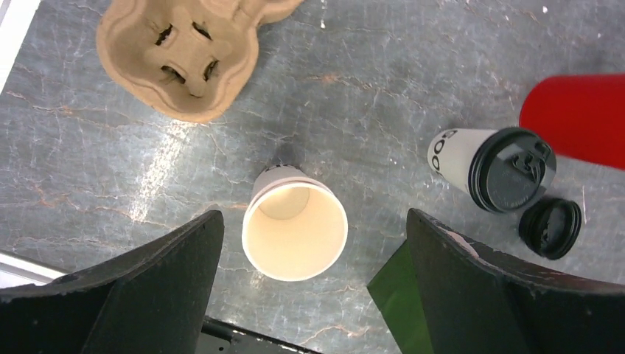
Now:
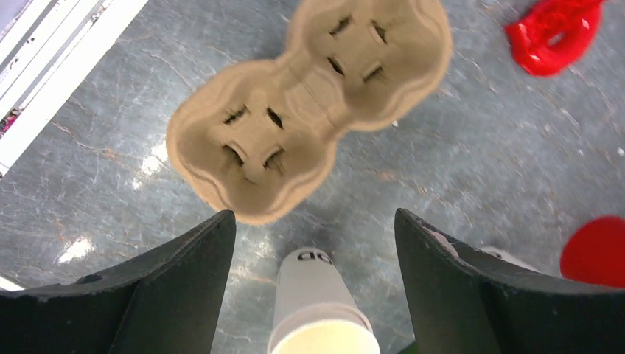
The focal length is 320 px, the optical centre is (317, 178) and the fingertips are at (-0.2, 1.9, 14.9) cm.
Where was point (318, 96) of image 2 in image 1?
out of view
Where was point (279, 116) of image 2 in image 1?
[204, 27]
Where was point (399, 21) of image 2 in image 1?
out of view
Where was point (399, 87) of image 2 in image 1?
out of view
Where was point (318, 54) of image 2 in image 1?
out of view
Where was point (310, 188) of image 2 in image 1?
[244, 77]
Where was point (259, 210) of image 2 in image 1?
[203, 108]
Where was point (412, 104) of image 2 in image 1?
out of view
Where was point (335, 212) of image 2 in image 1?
[291, 124]
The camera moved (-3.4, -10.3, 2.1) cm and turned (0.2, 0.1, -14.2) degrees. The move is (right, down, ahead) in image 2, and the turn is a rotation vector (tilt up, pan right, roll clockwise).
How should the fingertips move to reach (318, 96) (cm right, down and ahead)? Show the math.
Match in image 1: out of view, so can't triangulate
Depth by eye: about 22.5 cm
Right of the camera = (x - centre x) * depth / focal length = (318 - 317) * 22.5 / 320 = 0.1 cm
Down from the camera = (y - centre y) * depth / focal length = (96 - 178) * 22.5 / 320 = -5.8 cm
From the fingertips = (right, down, depth) - fingertips = (0.1, -5.8, 22.5) - (-0.2, 1.9, 14.9) = (0.3, -7.7, 7.6) cm
Between the fingers? no
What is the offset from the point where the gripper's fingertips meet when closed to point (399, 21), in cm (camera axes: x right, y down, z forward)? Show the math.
Match in image 1: out of view, so can't triangulate
Depth by eye: about 23.5 cm
Right of the camera = (x - centre x) * depth / focal length = (399 - 317) * 23.5 / 320 = 6.0 cm
Down from the camera = (y - centre y) * depth / focal length = (21 - 178) * 23.5 / 320 = -11.5 cm
From the fingertips = (right, down, depth) - fingertips = (6.0, -11.5, 23.5) - (-0.2, 1.9, 14.9) = (6.2, -13.4, 8.6) cm
Between the fingers? no
